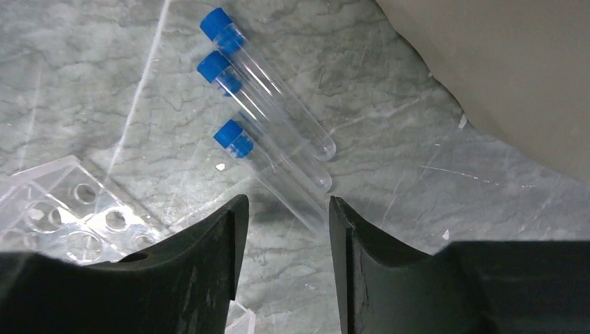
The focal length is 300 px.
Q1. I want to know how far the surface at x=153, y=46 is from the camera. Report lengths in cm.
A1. Depth: 13.8 cm.

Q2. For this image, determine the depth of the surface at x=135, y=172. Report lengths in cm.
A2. About 15.3 cm.

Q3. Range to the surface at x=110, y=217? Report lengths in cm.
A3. Approximately 15.8 cm.

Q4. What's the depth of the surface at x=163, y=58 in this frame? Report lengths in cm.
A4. 13.9 cm.

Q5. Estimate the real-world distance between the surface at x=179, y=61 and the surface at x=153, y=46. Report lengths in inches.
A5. It comes to 0.5 in.

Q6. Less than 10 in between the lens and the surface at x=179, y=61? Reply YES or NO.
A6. YES

